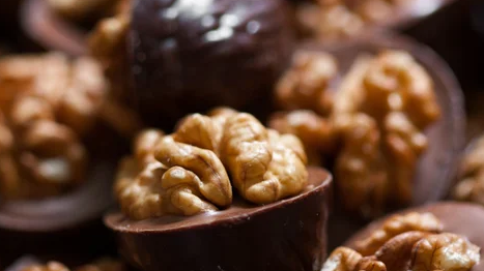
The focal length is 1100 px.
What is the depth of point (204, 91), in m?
0.199
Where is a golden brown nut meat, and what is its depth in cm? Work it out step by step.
Pixel: (208, 167)
Edge pixels: (117, 181), (304, 152)
Size in the image = sqrt((304 - 117)^2 + (181 - 152)^2) = 189 px
Real size ≈ 3.0 cm
Distance from the camera = focal length * real size / size in the image = 1100 * 3.0 / 189 = 17.5 cm
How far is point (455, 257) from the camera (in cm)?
17.0
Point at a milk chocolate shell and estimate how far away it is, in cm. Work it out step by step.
Pixel: (234, 254)
Edge pixels: (131, 263), (325, 242)
Size in the image = sqrt((325 - 131)^2 + (263 - 242)^2) = 195 px
Real size ≈ 3.0 cm
Distance from the camera = focal length * real size / size in the image = 1100 * 3.0 / 195 = 16.9 cm
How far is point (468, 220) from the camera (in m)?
0.181
